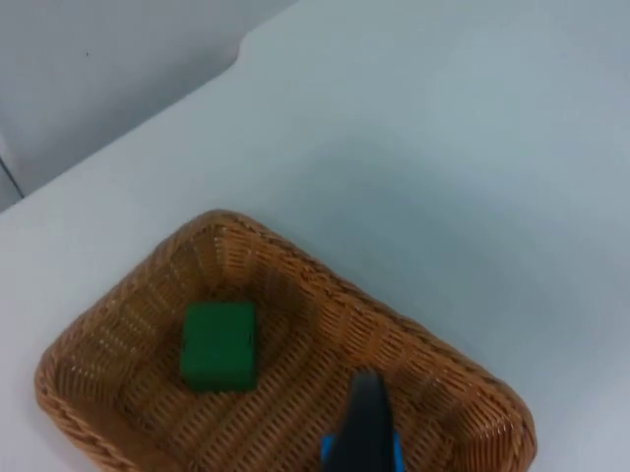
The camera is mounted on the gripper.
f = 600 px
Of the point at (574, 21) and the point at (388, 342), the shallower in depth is the point at (388, 342).
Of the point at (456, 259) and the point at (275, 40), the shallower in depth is the point at (456, 259).
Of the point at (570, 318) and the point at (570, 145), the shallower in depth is the point at (570, 318).
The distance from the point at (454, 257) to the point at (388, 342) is 13.7 cm.
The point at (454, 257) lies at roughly 53.3 cm from the camera.
